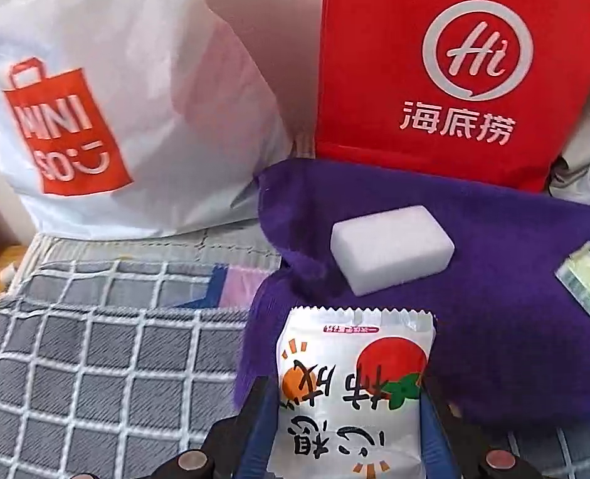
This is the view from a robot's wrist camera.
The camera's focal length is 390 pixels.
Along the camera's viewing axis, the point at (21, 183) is 25cm out.
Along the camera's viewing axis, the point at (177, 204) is 27cm out.
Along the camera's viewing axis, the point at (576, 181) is 33cm out.
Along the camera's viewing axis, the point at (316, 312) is 13cm out.
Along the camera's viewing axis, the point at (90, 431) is 20cm out.
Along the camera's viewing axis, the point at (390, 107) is 28cm out.
